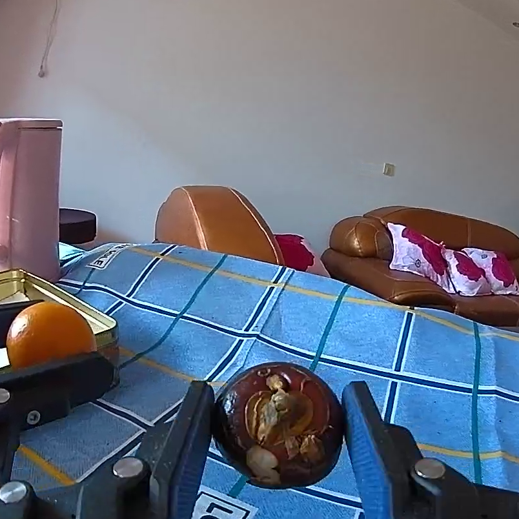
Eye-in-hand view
the dark brown mangosteen real width: 3.6 centimeters
the cloth z distance from camera: 29.1 centimeters
the pink kettle vs the orange nearer: the orange
lens-to-dark brown mangosteen distance: 10.2 centimeters
